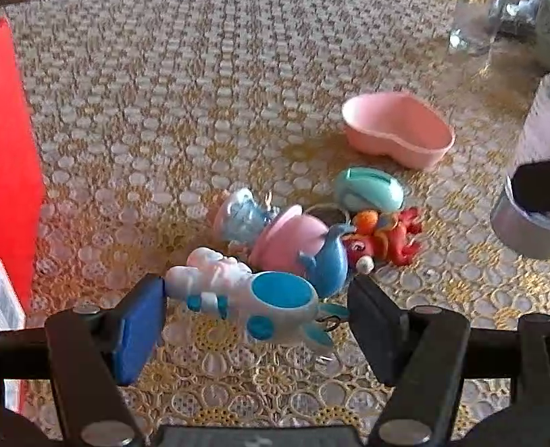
[request] The teal egg-shaped toy at (367, 187) to point (263, 98), how far, in centimetres? No need to be exact. Leave out the unit.
[reply] 14
[request] The red toy creature closer than 20 centimetres to the lens?
[reply] No.
[request] Estimate the camera's range to the pink-and-blue figurine at (283, 234). Measure in centimetres. No need to be exact. Leave out the unit.
[reply] 23
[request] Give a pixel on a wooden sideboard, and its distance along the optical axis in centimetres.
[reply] Wooden sideboard not visible.
